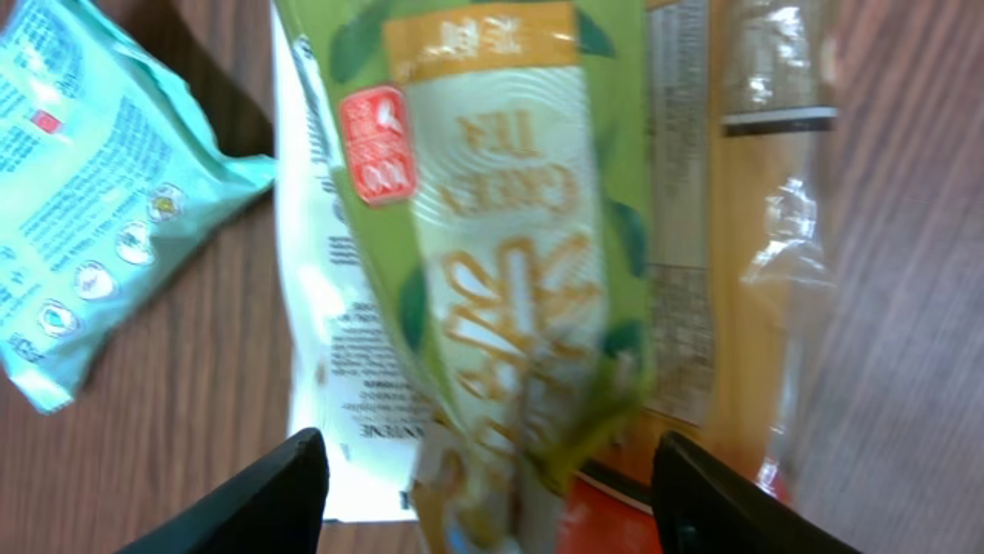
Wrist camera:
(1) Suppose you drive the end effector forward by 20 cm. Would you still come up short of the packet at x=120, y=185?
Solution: no
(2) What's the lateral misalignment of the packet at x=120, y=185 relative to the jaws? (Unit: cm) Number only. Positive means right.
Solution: -10.6
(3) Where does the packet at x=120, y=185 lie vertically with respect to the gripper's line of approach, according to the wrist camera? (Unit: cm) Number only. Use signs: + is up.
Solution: 3.6
